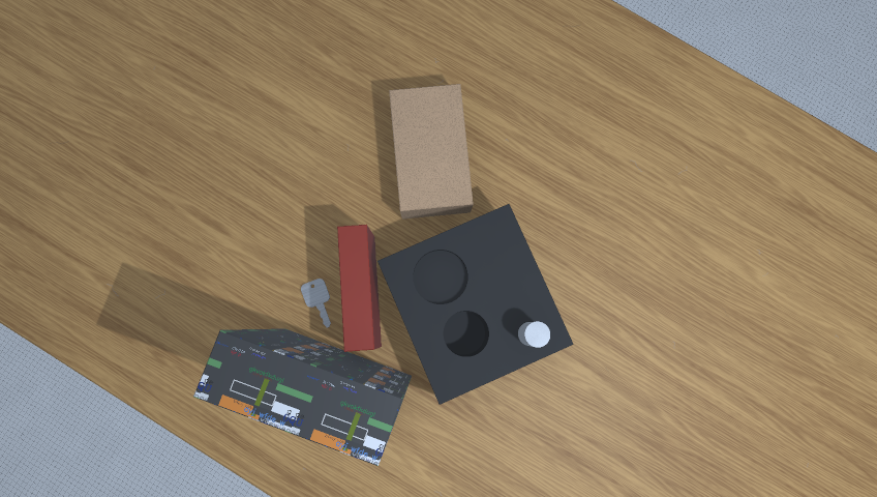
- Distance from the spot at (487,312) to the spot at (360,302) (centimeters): 11.4
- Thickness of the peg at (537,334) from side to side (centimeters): 2.1
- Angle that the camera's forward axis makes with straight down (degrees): 7
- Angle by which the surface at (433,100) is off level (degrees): 0
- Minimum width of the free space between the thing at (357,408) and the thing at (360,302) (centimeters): 0.5
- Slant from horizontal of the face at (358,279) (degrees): 0
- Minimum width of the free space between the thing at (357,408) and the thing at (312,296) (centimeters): 1.5
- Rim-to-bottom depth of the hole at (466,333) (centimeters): 4.7
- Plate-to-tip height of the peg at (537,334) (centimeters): 4.4
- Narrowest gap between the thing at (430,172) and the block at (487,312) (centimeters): 1.6
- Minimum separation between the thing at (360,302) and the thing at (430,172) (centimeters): 3.3
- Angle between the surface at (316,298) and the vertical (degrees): 89
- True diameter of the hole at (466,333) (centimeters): 4.1
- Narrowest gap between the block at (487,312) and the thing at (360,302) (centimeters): 0.7
